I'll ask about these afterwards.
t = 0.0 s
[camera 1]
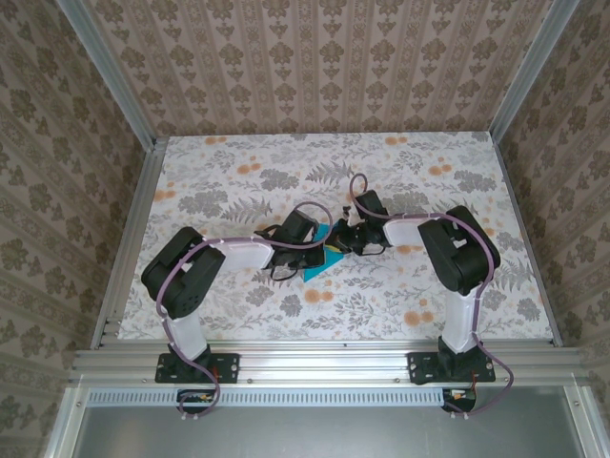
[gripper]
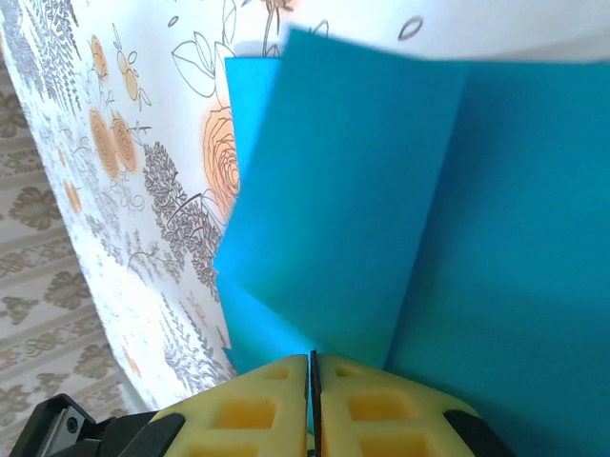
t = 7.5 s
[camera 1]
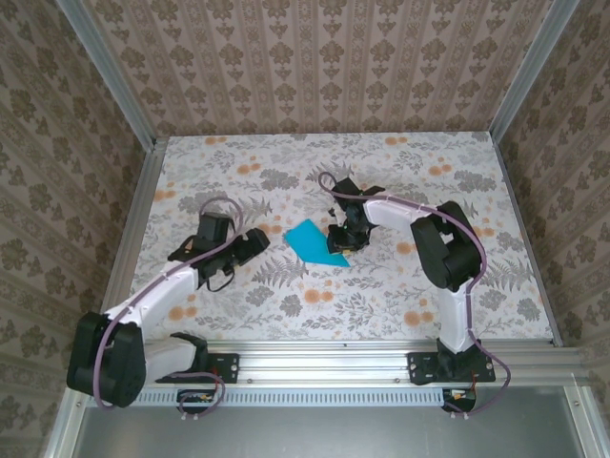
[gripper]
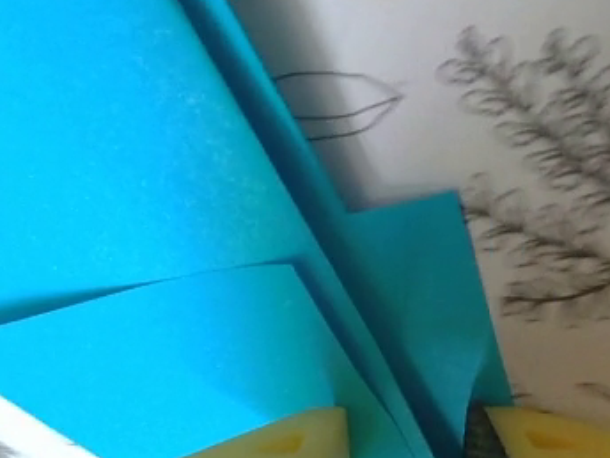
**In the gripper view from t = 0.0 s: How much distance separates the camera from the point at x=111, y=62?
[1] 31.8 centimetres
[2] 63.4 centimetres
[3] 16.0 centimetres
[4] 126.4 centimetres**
3

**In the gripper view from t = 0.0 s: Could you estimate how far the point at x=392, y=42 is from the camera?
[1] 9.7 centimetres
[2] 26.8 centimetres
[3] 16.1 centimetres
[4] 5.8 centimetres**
4

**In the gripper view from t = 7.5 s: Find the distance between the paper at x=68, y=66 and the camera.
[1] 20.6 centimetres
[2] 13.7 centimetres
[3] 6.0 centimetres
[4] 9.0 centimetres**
4

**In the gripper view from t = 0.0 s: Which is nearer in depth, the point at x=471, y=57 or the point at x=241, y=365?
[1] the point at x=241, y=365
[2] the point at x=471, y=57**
2

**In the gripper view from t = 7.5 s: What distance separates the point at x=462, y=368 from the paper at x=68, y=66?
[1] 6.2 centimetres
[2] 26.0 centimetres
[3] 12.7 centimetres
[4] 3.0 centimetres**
1

